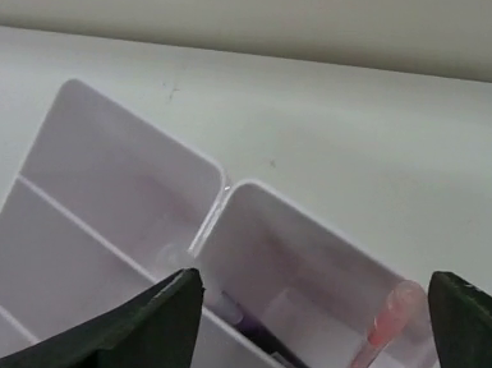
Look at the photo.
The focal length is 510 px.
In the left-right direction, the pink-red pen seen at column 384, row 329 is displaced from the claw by 2.9cm to the right.
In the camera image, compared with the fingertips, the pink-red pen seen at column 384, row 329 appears lower.
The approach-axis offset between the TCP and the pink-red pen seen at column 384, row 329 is 1.7cm.
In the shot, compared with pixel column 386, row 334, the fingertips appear higher.
